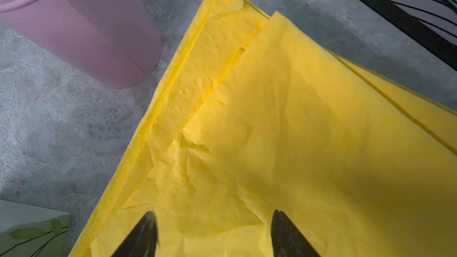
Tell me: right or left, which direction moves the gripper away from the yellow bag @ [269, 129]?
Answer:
left
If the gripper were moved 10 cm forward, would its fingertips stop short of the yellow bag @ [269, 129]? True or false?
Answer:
False.
